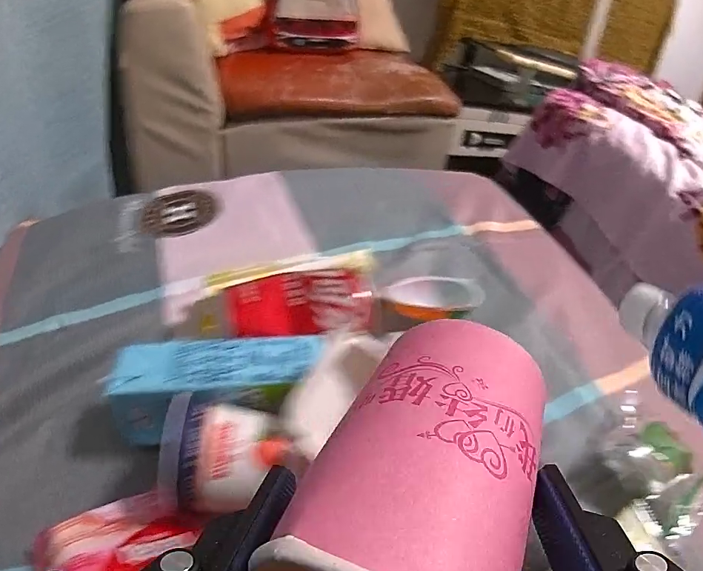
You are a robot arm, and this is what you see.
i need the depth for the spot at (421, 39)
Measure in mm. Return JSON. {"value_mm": 1704}
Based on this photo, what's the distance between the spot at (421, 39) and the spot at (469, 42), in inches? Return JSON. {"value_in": 9}
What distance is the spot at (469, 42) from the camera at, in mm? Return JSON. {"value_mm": 1574}
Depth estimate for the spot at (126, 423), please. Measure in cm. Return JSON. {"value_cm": 23}
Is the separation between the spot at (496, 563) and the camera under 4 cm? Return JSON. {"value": false}
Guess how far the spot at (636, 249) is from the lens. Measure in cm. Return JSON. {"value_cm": 62}
